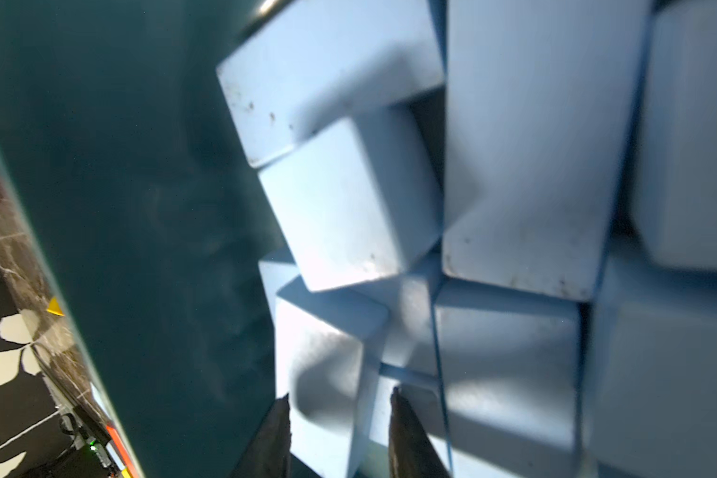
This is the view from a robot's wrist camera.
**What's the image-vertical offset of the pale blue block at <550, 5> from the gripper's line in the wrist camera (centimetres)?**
It's 9.5 centimeters up.

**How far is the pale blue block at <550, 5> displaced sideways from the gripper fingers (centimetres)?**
My estimate is 3.3 centimeters to the right.

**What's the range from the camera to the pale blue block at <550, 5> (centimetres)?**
4.9 centimeters.

